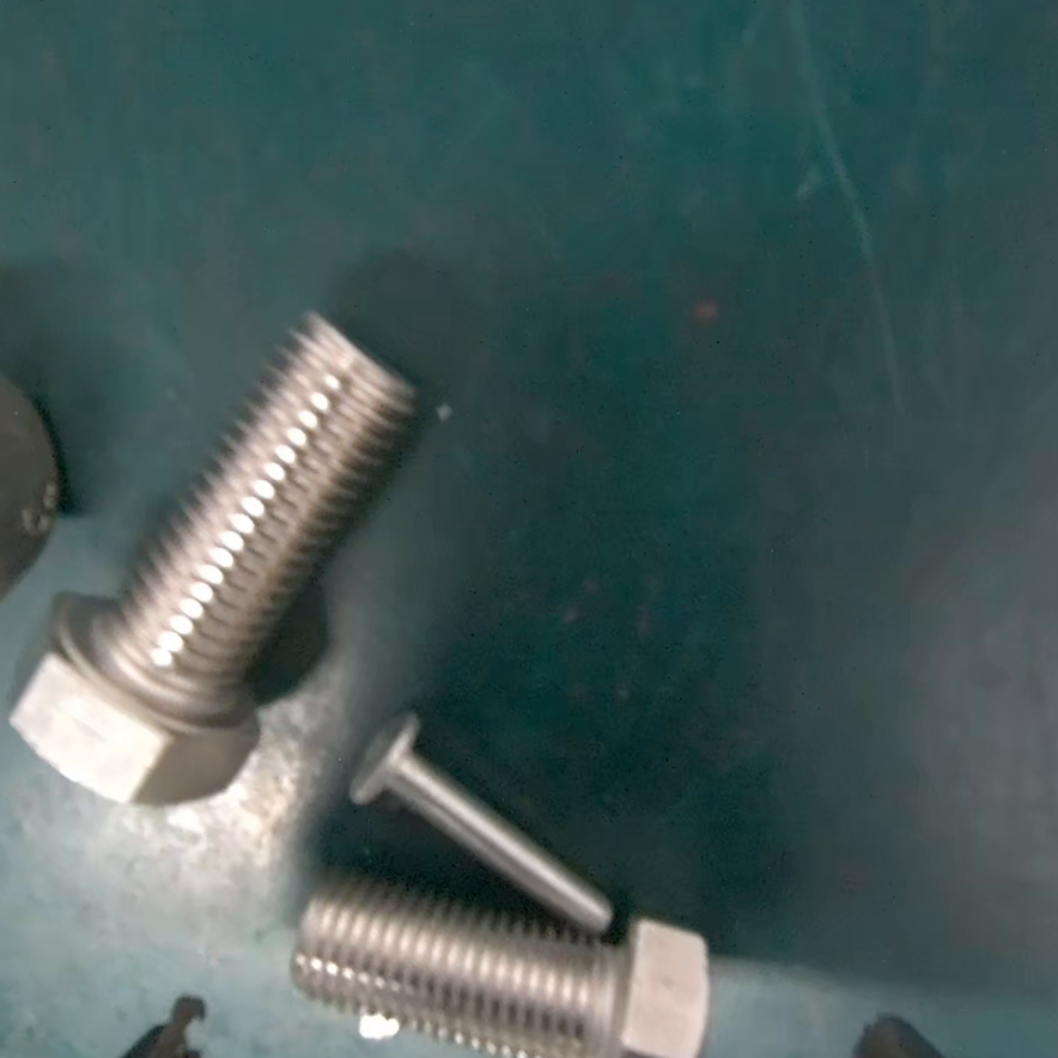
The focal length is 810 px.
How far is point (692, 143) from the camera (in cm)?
8.8
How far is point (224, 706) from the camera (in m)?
0.091
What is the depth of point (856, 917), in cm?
10.9
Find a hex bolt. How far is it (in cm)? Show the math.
Location: (581, 1009)
Edges: (292, 960), (700, 1054)
Span in the image = √((700 - 292)² + (1054 - 960)²) = 419 px
Real span ≈ 5.0 cm
Distance from the camera = focal length × real span / span in the image = 810 × 5.0 / 419 = 9.7 cm
